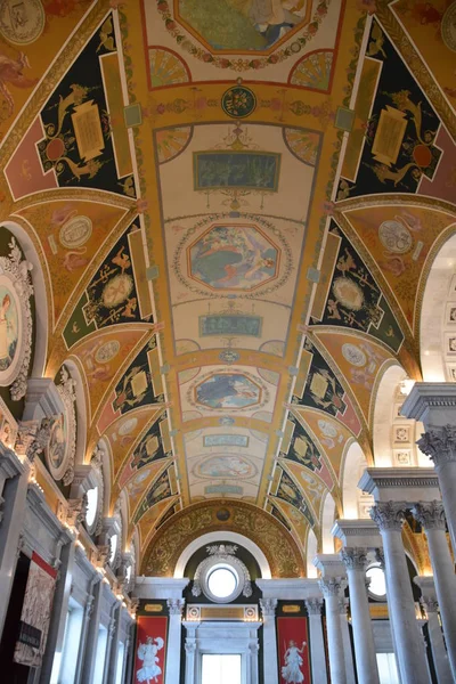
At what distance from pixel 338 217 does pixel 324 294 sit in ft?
7.41

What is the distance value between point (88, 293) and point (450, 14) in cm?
747

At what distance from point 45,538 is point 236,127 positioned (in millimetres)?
8331

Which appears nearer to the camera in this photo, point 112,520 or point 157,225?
point 157,225

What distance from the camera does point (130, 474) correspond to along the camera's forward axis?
1875 centimetres

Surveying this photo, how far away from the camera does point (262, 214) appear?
1116 centimetres

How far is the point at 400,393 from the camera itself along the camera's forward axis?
43.0 feet

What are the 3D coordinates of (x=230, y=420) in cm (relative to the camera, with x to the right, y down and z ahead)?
(9, 257, 1944)

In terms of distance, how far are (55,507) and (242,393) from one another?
727 cm

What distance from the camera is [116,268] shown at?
11.4 meters

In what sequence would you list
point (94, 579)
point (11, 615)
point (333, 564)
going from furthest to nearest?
point (333, 564), point (94, 579), point (11, 615)

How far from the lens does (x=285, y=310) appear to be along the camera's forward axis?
13.6m

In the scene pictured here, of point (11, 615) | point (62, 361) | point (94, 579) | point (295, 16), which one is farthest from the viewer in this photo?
point (94, 579)

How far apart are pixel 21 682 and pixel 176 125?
9.44 m

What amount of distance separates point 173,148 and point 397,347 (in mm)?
5560

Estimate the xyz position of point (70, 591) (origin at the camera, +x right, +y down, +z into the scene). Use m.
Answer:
(-3.35, 5.29, 12.55)

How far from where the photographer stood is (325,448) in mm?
17094

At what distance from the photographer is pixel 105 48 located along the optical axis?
7.84 m

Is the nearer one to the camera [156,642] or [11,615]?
[11,615]

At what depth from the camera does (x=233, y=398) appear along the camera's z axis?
1817cm

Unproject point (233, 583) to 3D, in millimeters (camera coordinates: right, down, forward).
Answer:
(213, 10033, 24578)

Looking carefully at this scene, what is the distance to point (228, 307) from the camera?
45.8 feet

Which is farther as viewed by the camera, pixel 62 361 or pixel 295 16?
pixel 62 361
